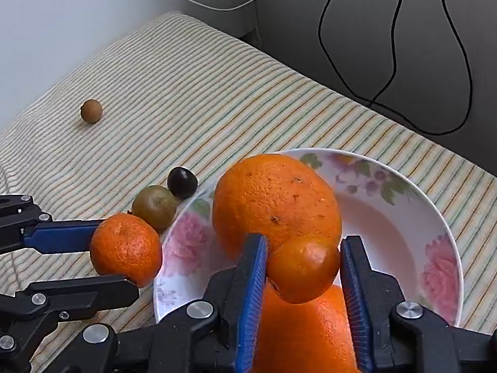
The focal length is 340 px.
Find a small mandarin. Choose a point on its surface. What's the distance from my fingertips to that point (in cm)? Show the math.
Where the fingertips would meet: pixel (302, 252), depth ≈ 12.9 cm
Small mandarin: pixel (303, 268), depth ≈ 11.3 cm
Forward = object depth - fingertip depth = 11.3 - 12.9 = -1.6 cm
Right of the fingertips ≈ 0.0 cm
Down from the fingertips ≈ 0.1 cm
Distance = √(forward² + right² + down²) = √((-1.6)² + 0.0² + 0.1²) = 1.6 cm
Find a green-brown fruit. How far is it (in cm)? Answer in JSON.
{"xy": [155, 205], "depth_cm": 22.9}
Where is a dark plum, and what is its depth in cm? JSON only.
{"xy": [182, 182], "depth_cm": 24.8}
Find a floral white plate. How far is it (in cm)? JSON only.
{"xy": [415, 207], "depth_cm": 20.3}
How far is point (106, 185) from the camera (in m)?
0.27
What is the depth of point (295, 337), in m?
0.13
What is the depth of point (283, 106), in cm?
30.9
